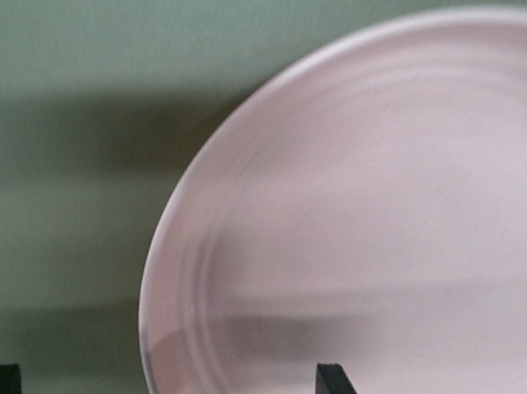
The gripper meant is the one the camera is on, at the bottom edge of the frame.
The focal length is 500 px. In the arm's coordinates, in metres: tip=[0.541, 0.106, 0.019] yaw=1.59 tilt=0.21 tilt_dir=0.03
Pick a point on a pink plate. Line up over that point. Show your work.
Pink plate: at (393, 216)
Going straight down, the gripper lands at: (170, 364)
Offset right in the picture ≈ 0.077 m
Offset up in the picture ≈ 0.047 m
Picture right, in the arm's axes = (cos(yaw), sin(yaw)) = (cos(1.59), sin(1.59)) = (-0.019, 1.000)
Picture up, in the arm's axes = (-sin(yaw), cos(yaw)) = (-1.000, -0.019)
Move = offset right × picture right + offset up × picture up = 0.077 × (-0.019, 1.000) + 0.047 × (-1.000, -0.019) = (-0.048, 0.076) m
Goal = tip + move = (0.541, 0.106) + (-0.048, 0.076) = (0.493, 0.182) m
Length of the move = √((-0.048)² + 0.076²) = 0.090 m
Lined up before the move (within 0.02 m)? 0.090 ≥ 0.02, so no
